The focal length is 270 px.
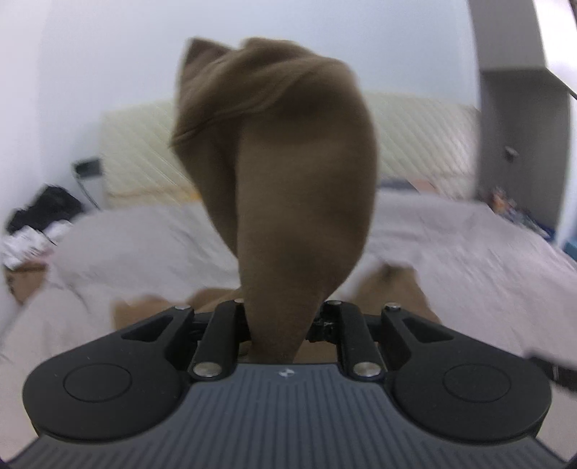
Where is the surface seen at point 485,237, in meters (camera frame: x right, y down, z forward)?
(0.699, 0.030, 0.786)

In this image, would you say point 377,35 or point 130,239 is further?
point 377,35

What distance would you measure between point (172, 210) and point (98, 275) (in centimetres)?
32.4

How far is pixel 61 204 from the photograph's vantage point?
3.016ft

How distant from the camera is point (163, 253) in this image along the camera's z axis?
0.69 meters

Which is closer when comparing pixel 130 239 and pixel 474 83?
pixel 130 239

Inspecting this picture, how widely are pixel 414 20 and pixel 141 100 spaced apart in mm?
1395

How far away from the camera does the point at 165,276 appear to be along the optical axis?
0.64 m

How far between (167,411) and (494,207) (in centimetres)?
166.4

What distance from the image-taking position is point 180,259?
682 millimetres

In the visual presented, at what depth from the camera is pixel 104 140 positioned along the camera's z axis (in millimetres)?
892

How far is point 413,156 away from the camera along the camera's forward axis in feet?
3.64

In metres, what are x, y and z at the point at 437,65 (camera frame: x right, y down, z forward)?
(0.780, -0.861, 1.081)

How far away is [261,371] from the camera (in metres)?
0.06

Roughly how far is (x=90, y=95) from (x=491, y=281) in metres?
1.66

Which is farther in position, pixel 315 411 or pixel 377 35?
pixel 377 35

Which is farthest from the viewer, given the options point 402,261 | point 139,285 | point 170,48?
point 170,48

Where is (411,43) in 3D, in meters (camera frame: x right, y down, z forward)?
(0.615, -0.937, 1.028)

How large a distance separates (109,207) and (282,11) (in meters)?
1.13

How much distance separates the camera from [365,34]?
3.252 ft

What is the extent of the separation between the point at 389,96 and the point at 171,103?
0.92 m

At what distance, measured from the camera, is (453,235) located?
32.30 inches

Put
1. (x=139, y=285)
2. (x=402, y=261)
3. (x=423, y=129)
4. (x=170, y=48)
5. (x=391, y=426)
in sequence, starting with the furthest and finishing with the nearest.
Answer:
(x=423, y=129) → (x=170, y=48) → (x=402, y=261) → (x=139, y=285) → (x=391, y=426)
